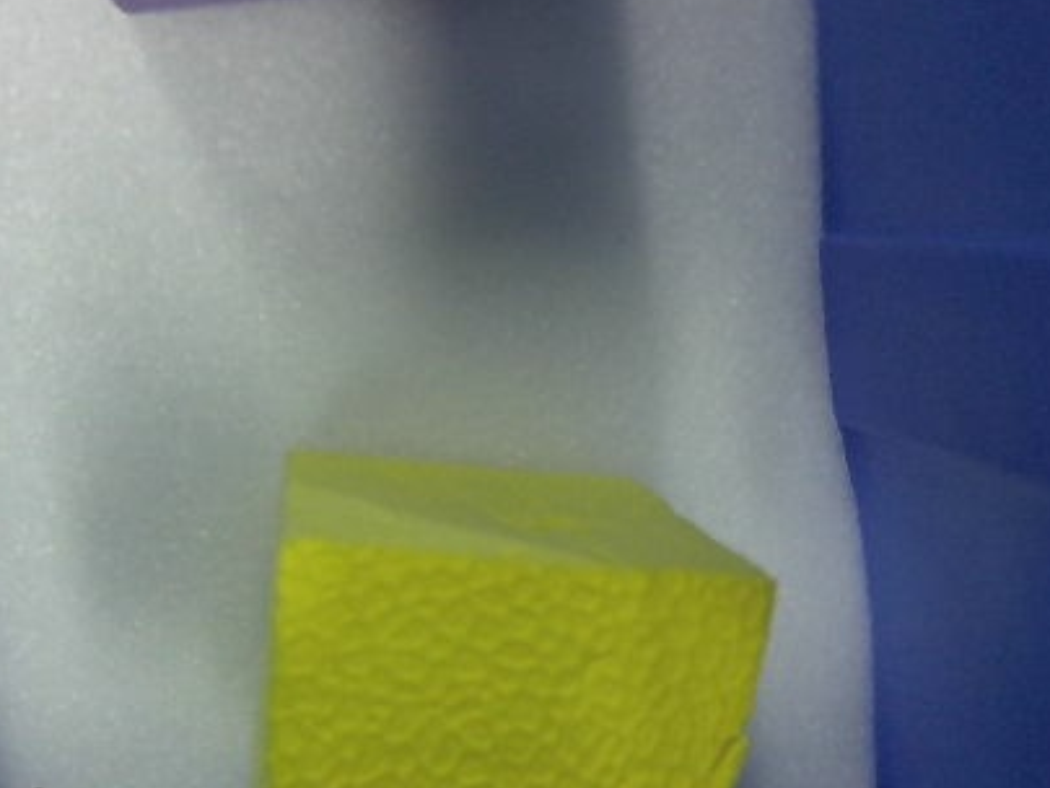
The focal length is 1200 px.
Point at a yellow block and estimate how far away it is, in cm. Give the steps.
Pixel: (499, 768)
Edge pixels: (265, 730), (740, 769)
Apparent size = sqrt((740 - 265)**2 + (769 - 730)**2) = 477 px
Actual size ~ 5.8 cm
Distance = focal length * actual size / apparent size = 1200 * 5.8 / 477 = 14.6 cm
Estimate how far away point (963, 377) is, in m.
0.167
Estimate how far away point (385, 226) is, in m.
0.193
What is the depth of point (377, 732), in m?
0.144
